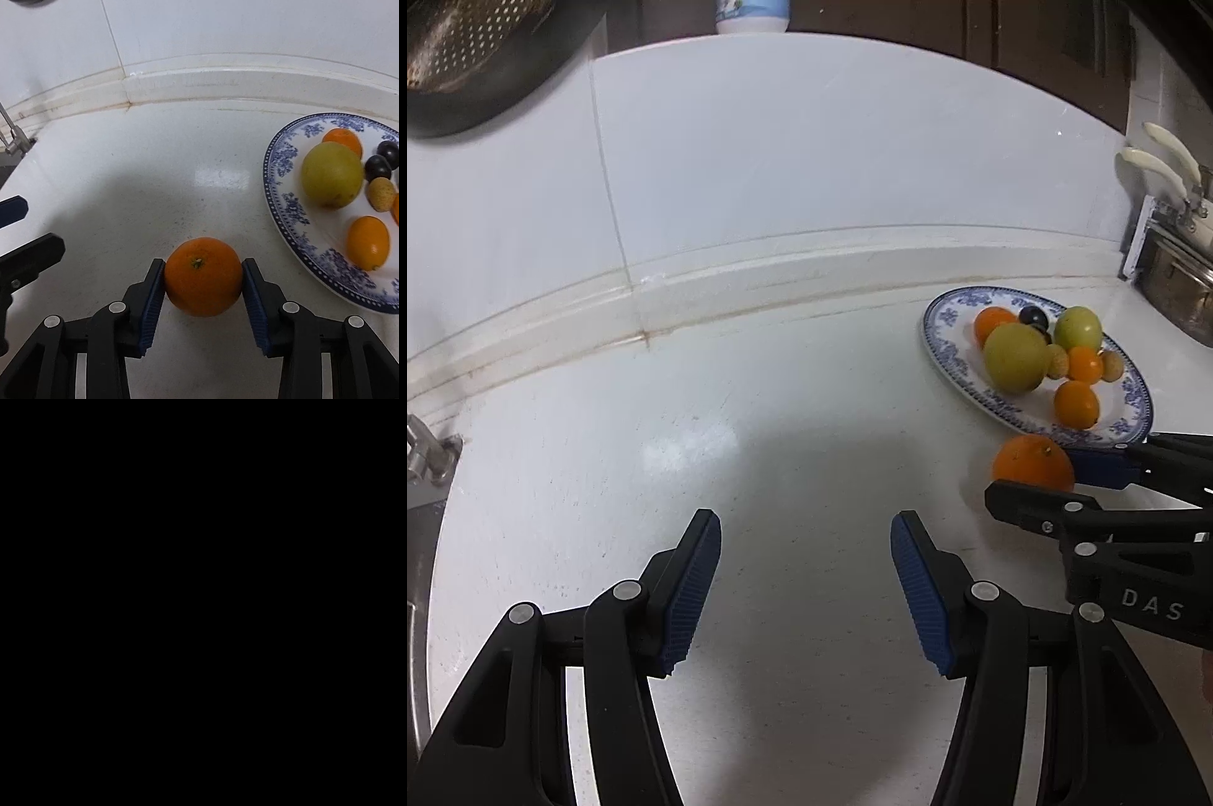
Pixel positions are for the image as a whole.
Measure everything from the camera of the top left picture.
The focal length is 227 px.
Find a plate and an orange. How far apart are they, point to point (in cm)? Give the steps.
Plate: pixel (288, 204), depth: about 15.4 cm
Orange: pixel (203, 276), depth: about 9.2 cm
Gap in the image plane: about 6.8 cm
Depth gap = 15.4 - 9.2 = 6.2 cm
Straight-line distance = sqrt(gap in the image plane^2 + depth gap^2) = sqrt(6.8^2 + 6.2^2) = 9.2 cm
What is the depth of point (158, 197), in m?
0.190
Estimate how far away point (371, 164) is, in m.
0.155
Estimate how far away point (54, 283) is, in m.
0.149
